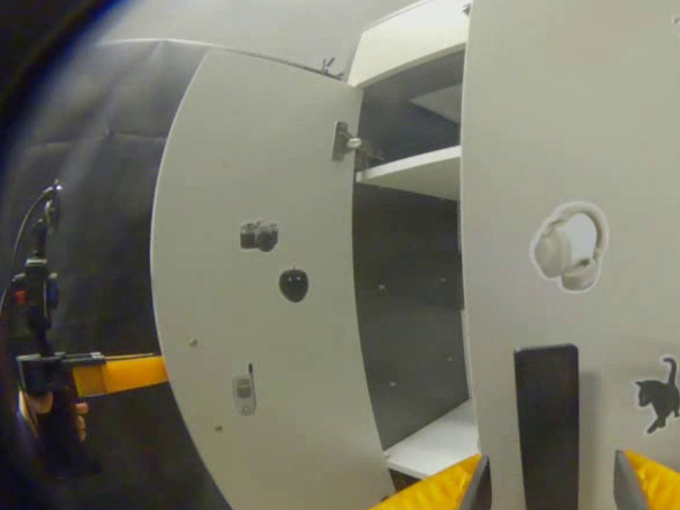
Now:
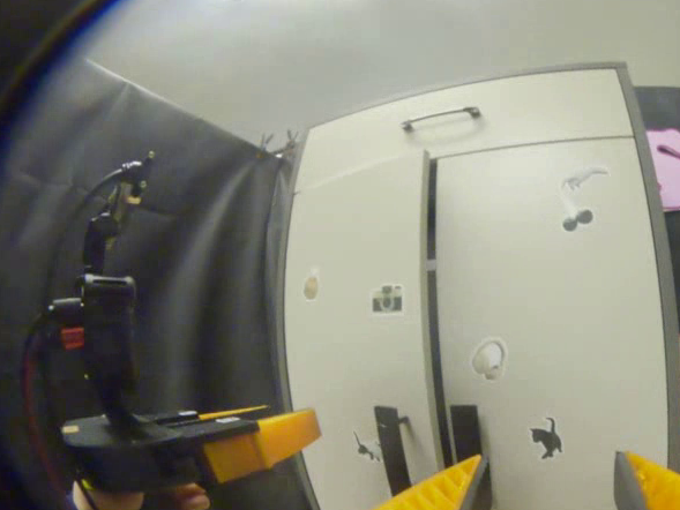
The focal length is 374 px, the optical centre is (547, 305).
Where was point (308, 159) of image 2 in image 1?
[360, 63]
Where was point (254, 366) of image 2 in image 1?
hidden
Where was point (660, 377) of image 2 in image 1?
out of view
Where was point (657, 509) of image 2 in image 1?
on the gripper
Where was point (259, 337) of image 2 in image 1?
hidden
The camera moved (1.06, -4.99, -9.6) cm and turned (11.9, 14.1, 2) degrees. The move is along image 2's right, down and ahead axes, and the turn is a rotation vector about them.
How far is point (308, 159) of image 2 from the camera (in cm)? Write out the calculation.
Same point in image 1: (360, 63)
Lens distortion: too large to triangulate
Depth ≈ 48.0 cm
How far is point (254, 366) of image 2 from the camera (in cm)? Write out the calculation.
Same point in image 1: hidden, so can't triangulate
Depth ≈ 62.7 cm
